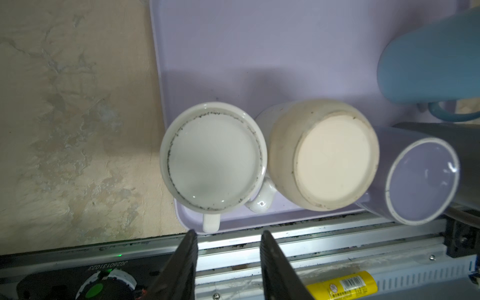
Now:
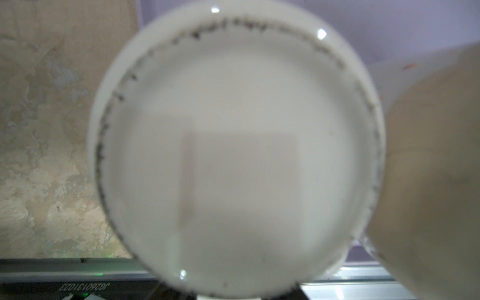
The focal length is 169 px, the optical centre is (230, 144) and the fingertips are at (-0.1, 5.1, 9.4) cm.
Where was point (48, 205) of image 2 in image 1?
[86, 202]
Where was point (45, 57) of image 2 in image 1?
[97, 104]
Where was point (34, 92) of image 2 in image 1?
[86, 125]
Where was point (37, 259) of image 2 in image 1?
[71, 247]
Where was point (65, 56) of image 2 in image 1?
[110, 103]
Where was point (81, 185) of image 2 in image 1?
[112, 185]
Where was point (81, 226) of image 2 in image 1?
[109, 215]
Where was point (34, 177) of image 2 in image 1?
[78, 181]
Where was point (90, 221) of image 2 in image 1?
[116, 211]
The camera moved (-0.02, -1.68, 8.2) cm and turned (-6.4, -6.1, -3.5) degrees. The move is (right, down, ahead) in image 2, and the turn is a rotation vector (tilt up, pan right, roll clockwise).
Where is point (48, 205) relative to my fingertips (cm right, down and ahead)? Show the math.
In image 1: (86, 202)
Lens distortion: small
Without the rotation = (86, 202) rotated by (6.4, 6.1, 3.5) degrees = (116, 171)
Disparity in x = 116 - 48 = 68 px
Pixels from centre = 116 - 230 = -114 px
Depth = (focal length × move right - pixels from centre × move ahead) / disparity = (169 × (-0.02) - (-114) × 8.2) / 68 = (-3.38 - (-934.8)) / 68 = 931.42 / 68 = 13.7 cm
Right of the camera ≈ -14.8 cm
Down from the camera ≈ 4.7 cm
From the fingertips = (right, down, depth) - fingertips = (-14.8, 4.7, 13.7) - (-0.1, 5.1, 9.4) = (-14.7, -0.4, 4.3) cm
Would the fingertips close on that exact spot? no
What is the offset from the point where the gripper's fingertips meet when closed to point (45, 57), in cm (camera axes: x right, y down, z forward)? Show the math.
In image 1: (97, 104)
Lens distortion: small
Without the rotation = (97, 104) rotated by (6.4, 6.1, 3.5) degrees = (123, 80)
Disparity in x = 123 - 45 = 78 px
Pixels from centre = 123 - 230 = -107 px
Depth = (focal length × move right - pixels from centre × move ahead) / disparity = (169 × (-0.02) - (-107) × 8.2) / 78 = (-3.38 - (-877.4)) / 78 = 874.02 / 78 = 11.2 cm
Right of the camera ≈ -12.4 cm
Down from the camera ≈ -5.4 cm
From the fingertips = (right, down, depth) - fingertips = (-12.4, -5.4, 11.2) - (-0.1, 5.1, 9.4) = (-12.3, -10.5, 1.8) cm
Would the fingertips close on that exact spot? no
